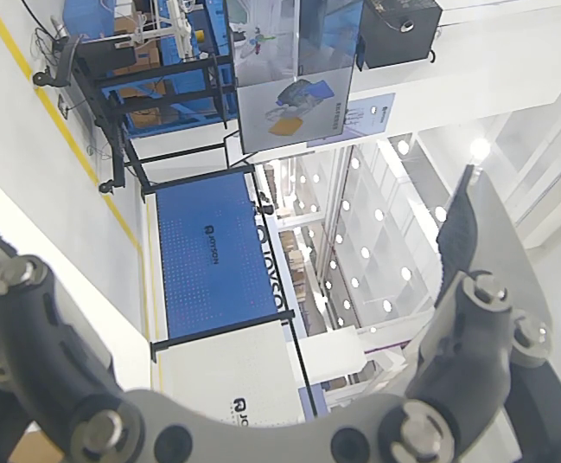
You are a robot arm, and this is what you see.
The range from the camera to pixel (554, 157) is 454 centimeters.
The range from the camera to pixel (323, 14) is 233 centimeters.
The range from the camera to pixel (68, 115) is 237 centimeters.
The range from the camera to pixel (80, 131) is 254 centimeters.
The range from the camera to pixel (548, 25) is 363 centimeters.
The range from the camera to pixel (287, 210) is 637 centimeters.
